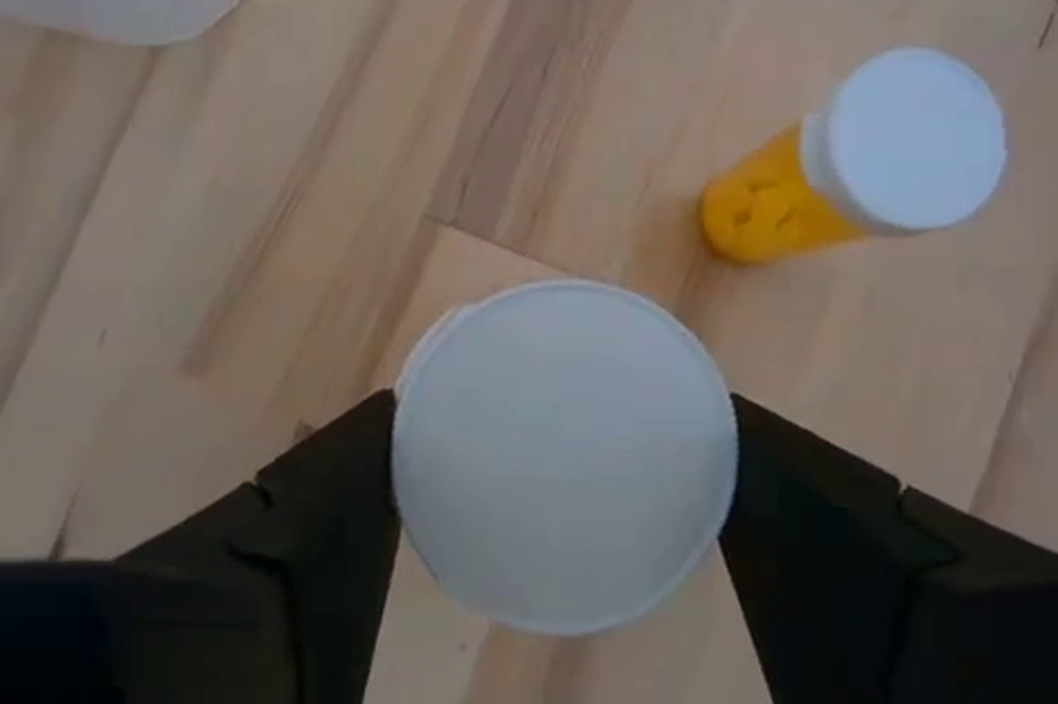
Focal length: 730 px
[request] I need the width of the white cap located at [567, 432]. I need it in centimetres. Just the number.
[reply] 4.4
